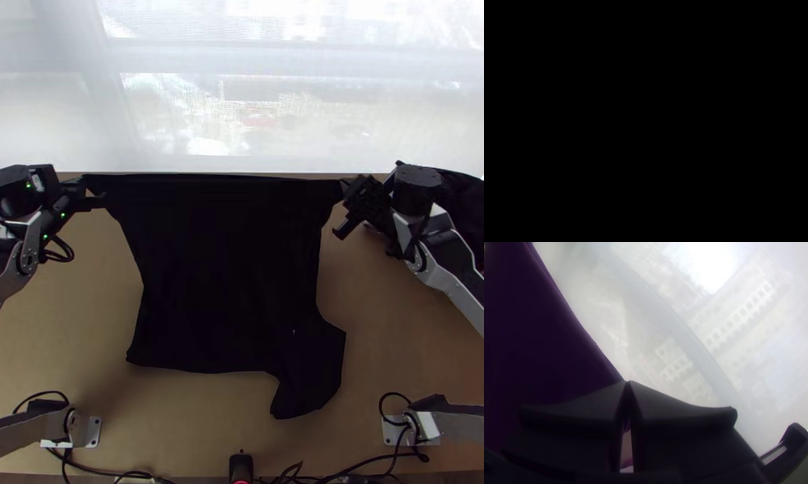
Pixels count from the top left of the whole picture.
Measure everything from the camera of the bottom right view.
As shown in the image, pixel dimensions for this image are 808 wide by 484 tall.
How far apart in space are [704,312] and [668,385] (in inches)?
11.55

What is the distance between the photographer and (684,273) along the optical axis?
16.43 inches

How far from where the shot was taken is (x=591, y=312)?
600mm

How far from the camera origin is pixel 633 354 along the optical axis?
0.587 m

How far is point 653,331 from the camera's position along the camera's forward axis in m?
0.534

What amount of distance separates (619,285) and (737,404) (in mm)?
631

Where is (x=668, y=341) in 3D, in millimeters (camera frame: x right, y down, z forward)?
(79, -73, 529)

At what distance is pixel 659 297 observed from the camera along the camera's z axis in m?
0.484

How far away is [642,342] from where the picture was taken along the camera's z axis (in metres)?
0.561

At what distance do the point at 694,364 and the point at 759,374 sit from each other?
244 millimetres

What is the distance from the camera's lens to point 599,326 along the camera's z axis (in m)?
0.604

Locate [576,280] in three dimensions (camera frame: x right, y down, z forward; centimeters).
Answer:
(-31.1, -37.6, 57.6)

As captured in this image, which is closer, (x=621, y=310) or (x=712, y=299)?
(x=712, y=299)

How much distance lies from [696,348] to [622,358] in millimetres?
285

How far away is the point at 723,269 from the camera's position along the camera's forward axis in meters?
0.365

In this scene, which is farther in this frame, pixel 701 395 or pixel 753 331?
pixel 701 395
